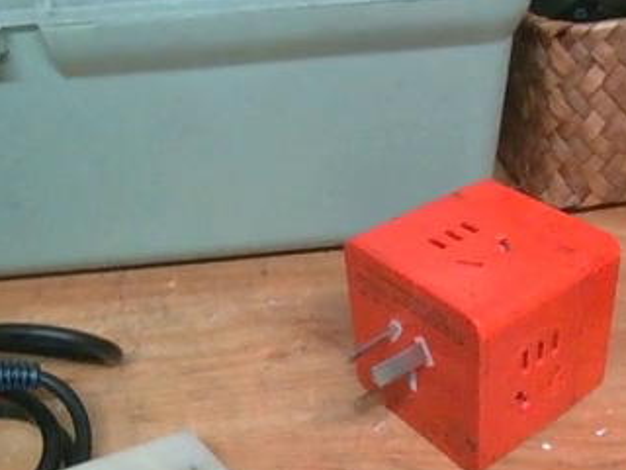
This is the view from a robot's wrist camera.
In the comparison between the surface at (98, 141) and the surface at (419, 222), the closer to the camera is the surface at (419, 222).
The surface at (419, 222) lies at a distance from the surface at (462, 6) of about 0.082m.
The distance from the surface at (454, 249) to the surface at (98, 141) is 0.148m.
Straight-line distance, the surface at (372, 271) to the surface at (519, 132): 0.157m.
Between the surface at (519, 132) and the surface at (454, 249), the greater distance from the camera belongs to the surface at (519, 132).
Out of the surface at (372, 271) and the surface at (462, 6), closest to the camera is the surface at (372, 271).
